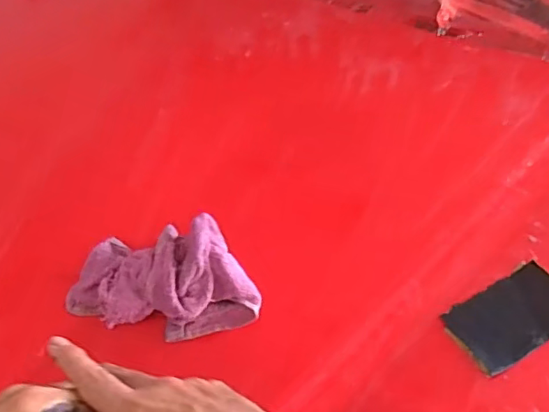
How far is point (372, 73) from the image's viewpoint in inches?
27.60

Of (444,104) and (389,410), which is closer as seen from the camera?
(389,410)

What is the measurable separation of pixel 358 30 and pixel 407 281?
0.37 meters

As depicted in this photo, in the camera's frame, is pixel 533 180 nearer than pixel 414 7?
Yes

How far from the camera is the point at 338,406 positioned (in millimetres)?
494

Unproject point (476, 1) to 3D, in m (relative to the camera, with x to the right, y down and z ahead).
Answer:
(0.275, -0.278, 0.748)

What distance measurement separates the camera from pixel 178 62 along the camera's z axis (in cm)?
76.0

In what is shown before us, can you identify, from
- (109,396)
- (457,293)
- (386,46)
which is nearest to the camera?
(109,396)

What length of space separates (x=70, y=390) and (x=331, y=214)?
317 mm

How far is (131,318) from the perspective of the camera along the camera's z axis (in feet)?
1.80

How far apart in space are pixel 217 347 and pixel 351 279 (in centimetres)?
14.9

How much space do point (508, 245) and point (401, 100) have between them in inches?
8.49

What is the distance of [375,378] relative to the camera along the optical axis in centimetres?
50.8

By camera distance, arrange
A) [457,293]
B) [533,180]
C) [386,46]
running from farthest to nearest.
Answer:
[386,46], [533,180], [457,293]

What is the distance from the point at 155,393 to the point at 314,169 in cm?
33.5

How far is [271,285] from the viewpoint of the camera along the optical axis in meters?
0.56

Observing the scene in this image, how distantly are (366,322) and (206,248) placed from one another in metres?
0.17

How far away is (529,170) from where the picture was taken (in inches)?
23.85

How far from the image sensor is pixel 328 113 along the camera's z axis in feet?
2.20

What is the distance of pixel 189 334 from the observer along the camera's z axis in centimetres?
54.4

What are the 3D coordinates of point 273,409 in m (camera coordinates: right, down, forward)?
(0.000, 0.179, 0.492)

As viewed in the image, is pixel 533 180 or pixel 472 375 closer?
pixel 472 375

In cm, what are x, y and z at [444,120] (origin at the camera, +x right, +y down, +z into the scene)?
(19.8, -10.0, 64.4)
